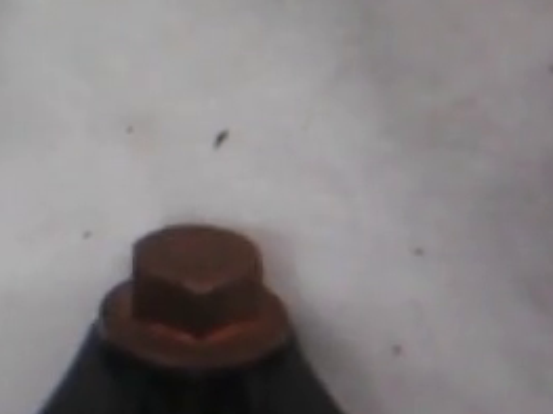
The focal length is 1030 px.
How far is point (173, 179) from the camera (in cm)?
11.7
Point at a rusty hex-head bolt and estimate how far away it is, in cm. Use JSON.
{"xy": [192, 307], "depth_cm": 10.3}
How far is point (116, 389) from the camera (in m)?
0.10
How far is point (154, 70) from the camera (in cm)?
11.4
